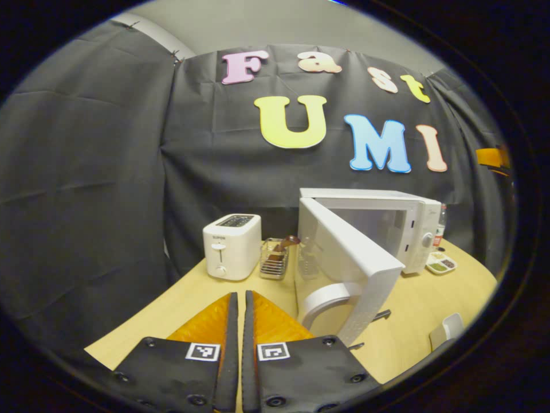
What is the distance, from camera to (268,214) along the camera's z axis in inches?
31.84

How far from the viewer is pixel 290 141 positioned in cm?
77.0

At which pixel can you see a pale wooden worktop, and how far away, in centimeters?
[193,298], 38.4 centimeters

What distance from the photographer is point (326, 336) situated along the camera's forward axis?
0.069 meters

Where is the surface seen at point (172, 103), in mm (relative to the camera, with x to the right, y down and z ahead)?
(-539, -673, 757)

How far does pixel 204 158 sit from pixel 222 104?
0.347m

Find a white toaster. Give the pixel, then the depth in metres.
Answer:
(232, 246), 0.467 metres

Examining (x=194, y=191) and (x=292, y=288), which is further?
(x=194, y=191)

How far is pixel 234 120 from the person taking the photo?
773 mm

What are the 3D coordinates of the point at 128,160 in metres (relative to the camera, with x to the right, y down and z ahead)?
(-0.606, -0.231, 0.571)

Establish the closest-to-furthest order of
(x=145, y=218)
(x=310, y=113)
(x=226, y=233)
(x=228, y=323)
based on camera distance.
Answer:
(x=228, y=323) → (x=226, y=233) → (x=145, y=218) → (x=310, y=113)

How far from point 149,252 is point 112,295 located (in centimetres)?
30.5

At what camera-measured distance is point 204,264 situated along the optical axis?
58.8 centimetres

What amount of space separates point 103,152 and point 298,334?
0.822 metres

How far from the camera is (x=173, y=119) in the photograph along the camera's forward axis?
2.487 ft

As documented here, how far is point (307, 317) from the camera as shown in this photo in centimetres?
15.2

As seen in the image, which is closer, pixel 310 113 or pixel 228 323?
pixel 228 323

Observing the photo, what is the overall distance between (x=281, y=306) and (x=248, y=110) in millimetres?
896

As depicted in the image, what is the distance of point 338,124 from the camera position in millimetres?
764
